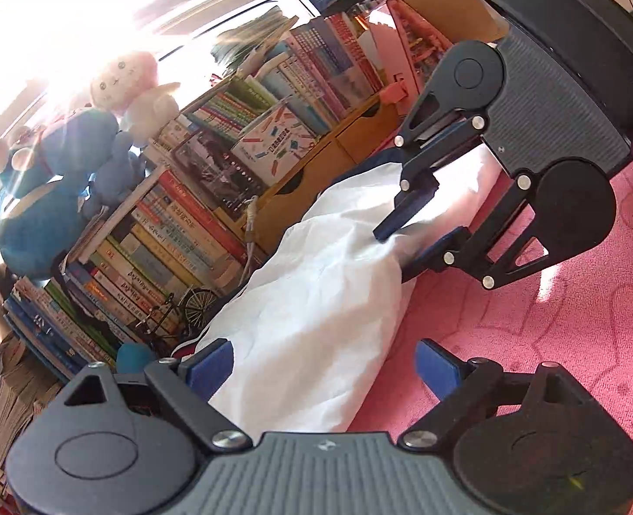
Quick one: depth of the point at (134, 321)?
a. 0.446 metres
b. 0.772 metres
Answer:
a
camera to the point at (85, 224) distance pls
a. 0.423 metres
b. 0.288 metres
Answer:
a
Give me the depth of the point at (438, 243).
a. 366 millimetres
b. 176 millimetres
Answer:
b
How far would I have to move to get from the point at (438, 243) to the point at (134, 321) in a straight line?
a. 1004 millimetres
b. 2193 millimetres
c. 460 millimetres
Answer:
c
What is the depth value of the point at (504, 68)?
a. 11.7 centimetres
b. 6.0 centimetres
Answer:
a
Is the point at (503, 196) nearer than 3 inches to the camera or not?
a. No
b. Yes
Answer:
a
